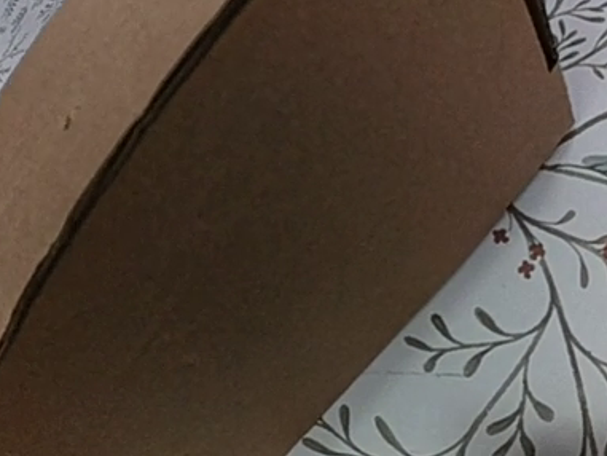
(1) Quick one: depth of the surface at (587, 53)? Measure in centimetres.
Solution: 12.5 cm or so.
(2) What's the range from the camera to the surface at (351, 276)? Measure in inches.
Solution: 3.8 in.
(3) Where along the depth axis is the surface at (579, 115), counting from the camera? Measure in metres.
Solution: Around 0.122 m.
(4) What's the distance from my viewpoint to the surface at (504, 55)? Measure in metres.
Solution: I'd say 0.085 m.
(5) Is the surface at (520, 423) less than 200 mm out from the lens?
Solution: Yes
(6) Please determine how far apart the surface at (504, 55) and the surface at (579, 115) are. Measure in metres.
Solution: Around 0.051 m.
